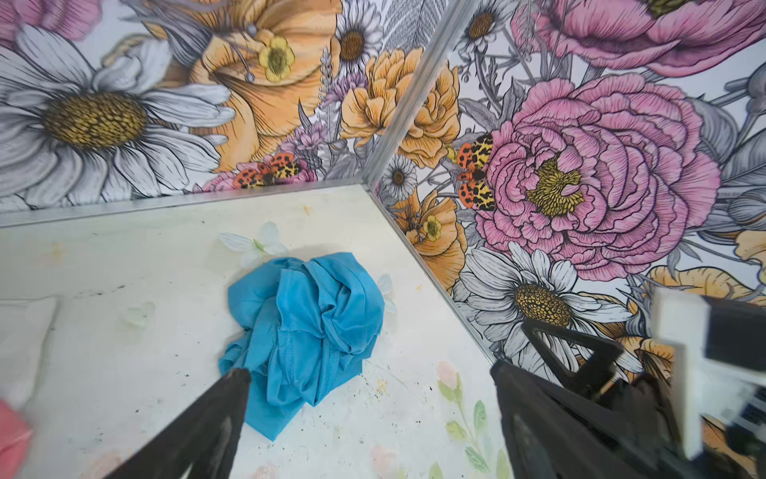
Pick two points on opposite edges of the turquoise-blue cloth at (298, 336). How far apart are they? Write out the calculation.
Physical size: about 21.0 cm
Endpoints: (249, 273), (337, 386)
Size in pixels = sqrt((337 - 249)^2 + (386 - 273)^2) = 143 px
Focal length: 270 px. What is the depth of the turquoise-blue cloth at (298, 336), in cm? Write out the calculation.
Depth = focal length * physical size / size in pixels = 270 * 21.0 / 143 = 39.7 cm
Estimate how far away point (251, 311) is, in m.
0.40
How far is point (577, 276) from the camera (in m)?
0.51
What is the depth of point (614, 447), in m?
0.15
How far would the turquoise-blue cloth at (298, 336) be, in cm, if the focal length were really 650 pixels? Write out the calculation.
Depth = focal length * physical size / size in pixels = 650 * 21.0 / 143 = 95.5 cm
